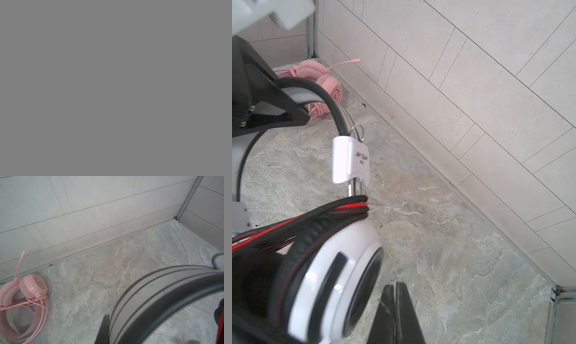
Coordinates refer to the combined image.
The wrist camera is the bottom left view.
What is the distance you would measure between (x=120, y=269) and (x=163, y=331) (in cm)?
27.4

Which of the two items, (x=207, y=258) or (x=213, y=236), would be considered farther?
(x=213, y=236)

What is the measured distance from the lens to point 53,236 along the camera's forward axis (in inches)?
17.40

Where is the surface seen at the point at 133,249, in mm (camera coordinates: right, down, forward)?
(118, -55, 539)

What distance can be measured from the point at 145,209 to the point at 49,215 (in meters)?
0.494

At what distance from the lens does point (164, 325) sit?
0.328m

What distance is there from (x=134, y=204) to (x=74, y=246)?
15.31 inches

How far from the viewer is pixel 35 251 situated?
450 mm

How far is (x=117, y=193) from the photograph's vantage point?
0.439 m

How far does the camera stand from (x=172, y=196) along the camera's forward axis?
586 mm

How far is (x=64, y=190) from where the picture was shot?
13.76 inches

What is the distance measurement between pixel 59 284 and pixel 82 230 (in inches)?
10.78

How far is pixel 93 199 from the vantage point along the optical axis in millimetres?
413

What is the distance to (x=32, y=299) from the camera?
0.327 metres

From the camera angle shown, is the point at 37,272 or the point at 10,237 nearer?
the point at 10,237

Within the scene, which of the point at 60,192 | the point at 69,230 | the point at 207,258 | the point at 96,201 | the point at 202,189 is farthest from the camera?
the point at 202,189

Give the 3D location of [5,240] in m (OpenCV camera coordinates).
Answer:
(-0.426, -0.073, 0.368)

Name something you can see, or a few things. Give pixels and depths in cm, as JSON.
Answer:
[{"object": "pink headphones", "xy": [30, 286], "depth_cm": 32.5}]
